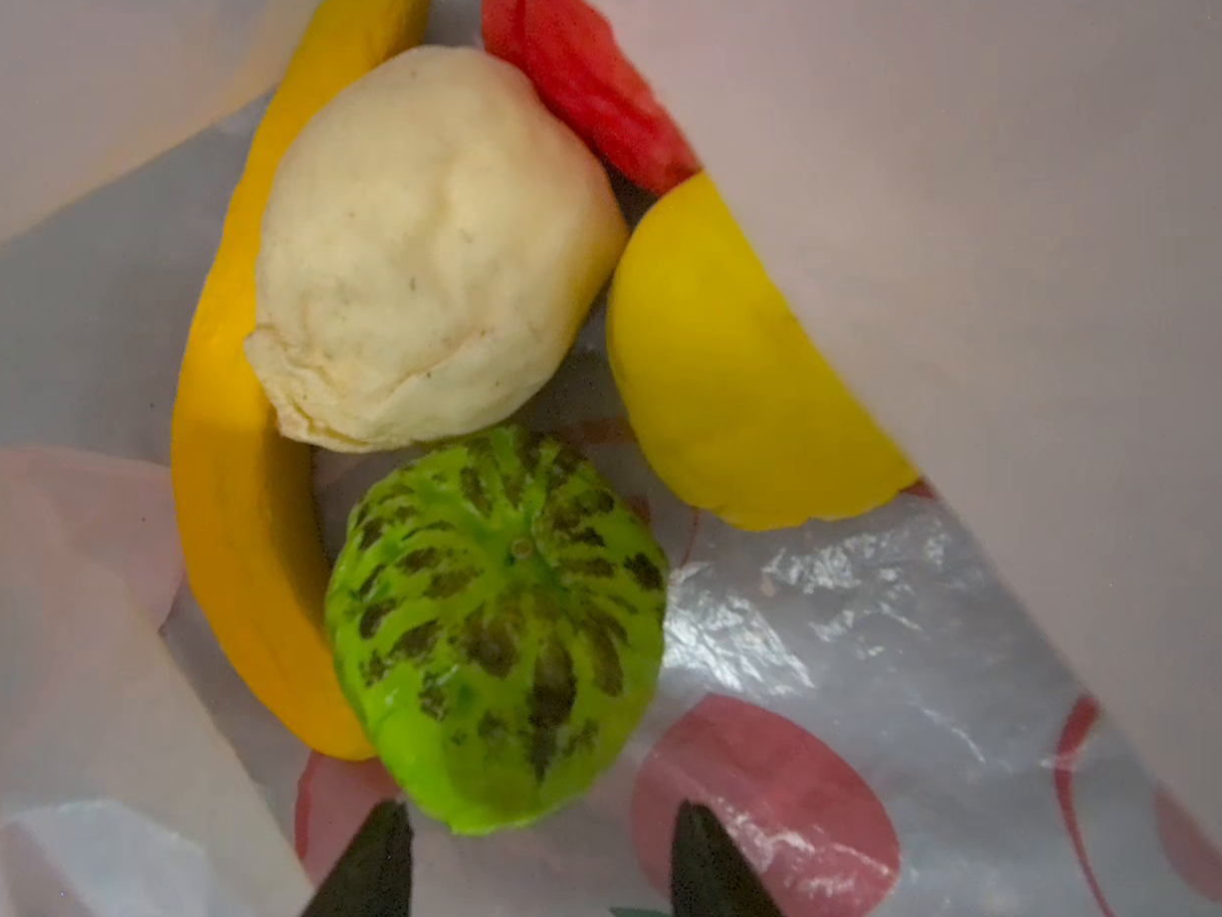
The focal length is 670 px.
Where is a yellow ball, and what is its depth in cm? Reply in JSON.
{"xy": [724, 372], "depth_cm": 11.0}
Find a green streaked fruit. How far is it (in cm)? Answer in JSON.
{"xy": [498, 628], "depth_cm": 11.2}
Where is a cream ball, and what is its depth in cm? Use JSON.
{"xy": [426, 258], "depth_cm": 11.5}
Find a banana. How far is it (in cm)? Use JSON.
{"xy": [239, 494], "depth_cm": 15.8}
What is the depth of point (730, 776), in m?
0.160
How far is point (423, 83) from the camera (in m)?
0.115
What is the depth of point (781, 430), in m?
0.110
